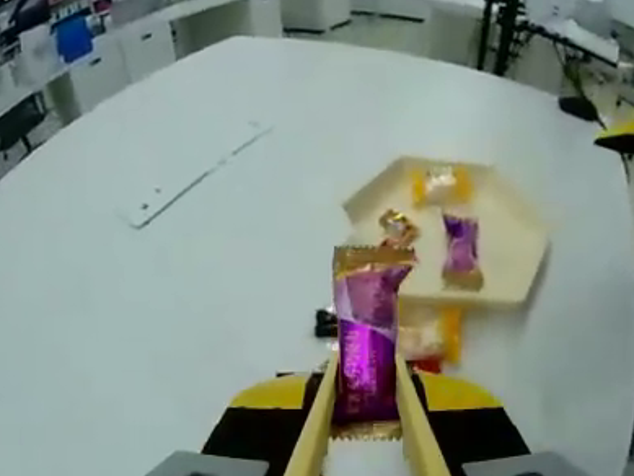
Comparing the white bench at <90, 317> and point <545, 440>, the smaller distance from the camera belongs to point <545, 440>.
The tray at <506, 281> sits 11.6 inches from the camera.
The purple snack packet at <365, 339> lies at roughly 5.3 inches from the camera.
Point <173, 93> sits 28.7 inches from the camera.
